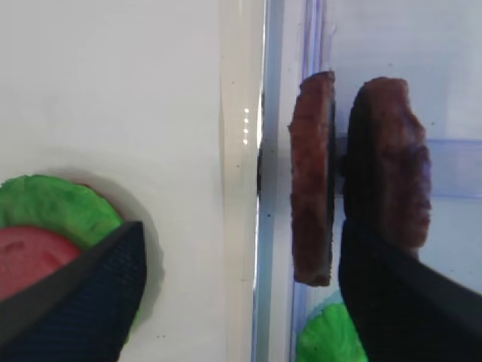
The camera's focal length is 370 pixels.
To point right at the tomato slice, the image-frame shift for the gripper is down.
